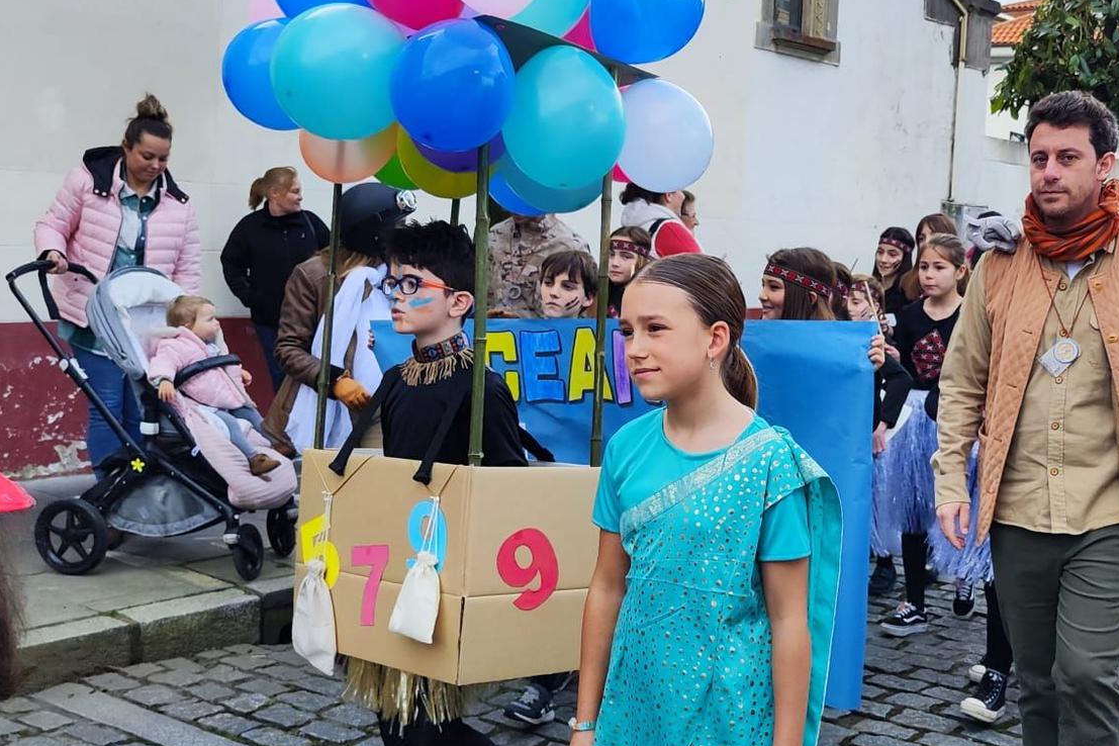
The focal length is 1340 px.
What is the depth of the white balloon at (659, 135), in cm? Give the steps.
Edges: (663, 79), (663, 193)
True span ≈ 36.0 cm
Span in pixels = 193 − 79 = 114 px
Distance = focal length × true span / span in pixels = 1340 × 36.0 / 114 = 423.2 cm
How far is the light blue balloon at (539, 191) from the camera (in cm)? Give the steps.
Edges: (495, 167), (598, 198)
True span ≈ 34.3 cm
Span in pixels = √((598 − 495)² + (198 − 167)²) = 108 px
Distance = focal length × true span / span in pixels = 1340 × 34.3 / 108 = 425.6 cm
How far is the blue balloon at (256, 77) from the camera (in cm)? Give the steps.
Edges: (262, 20), (273, 130)
True span ≈ 34.2 cm
Span in pixels = √((273 − 262)² + (130 − 20)²) = 111 px
Distance = focal length × true span / span in pixels = 1340 × 34.2 / 111 = 412.9 cm
